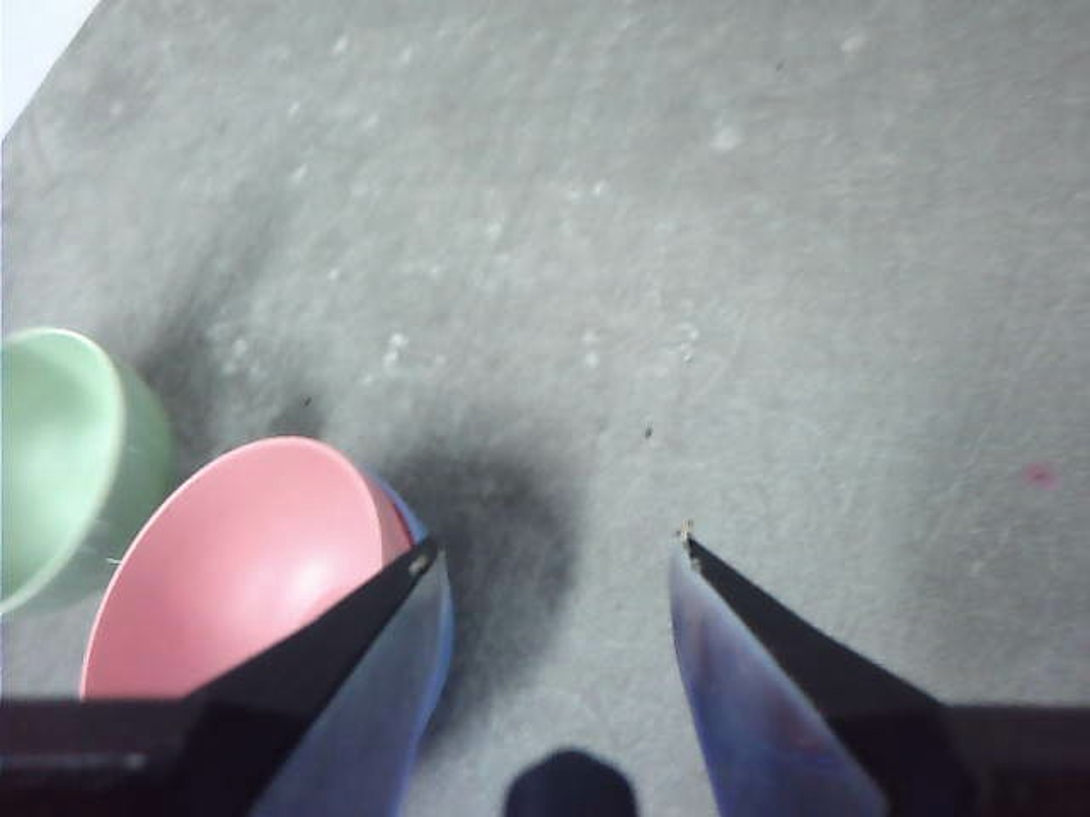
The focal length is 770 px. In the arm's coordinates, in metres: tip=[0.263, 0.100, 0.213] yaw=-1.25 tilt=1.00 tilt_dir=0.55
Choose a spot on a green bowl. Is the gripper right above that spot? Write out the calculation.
Green bowl: at (92, 399)
Where the gripper would land: (729, 751)
Offset right in the image ≈ -0.336 m
Offset up in the image ≈ 0.197 m
Image right, in the arm's axes = (cos(yaw), sin(yaw)) = (cos(-1.25), sin(-1.25)) = (0.315, -0.949)
Image up, in the arm's axes = (-sin(yaw), cos(yaw)) = (0.949, 0.315)
Move = offset right × image right + offset up × image up = -0.336 × (0.315, -0.949) + 0.197 × (0.949, 0.315) = (0.081, 0.381) m
Target = tip + move = (0.263, 0.100) + (0.081, 0.381) = (0.344, 0.481) m
Length of the move = √(0.081² + 0.381²) = 0.390 m
Lined up (within 0.02 m)? 0.390 ≥ 0.02, so no
